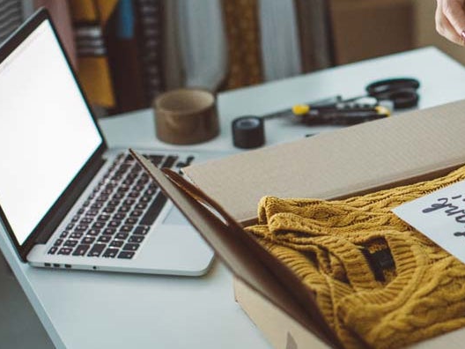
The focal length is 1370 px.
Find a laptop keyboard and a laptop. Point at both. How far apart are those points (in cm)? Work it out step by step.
Laptop keyboard: pixel (116, 212), depth ≈ 152.6 cm
Laptop: pixel (65, 167), depth ≈ 155.3 cm
Offset in the image plane ≈ 8.1 cm
Depth offset = 155.3 − 152.6 = 2.7 cm
Distance = √(offset in the image plane² + depth offset²) = √(8.1² + 2.7²) = 8.5 cm
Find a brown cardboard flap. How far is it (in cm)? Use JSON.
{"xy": [356, 157], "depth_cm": 148.7}
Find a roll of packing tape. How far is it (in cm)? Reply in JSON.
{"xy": [185, 116], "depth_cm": 170.3}
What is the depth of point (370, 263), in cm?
128.1
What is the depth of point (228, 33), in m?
2.381
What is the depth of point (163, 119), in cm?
171.5
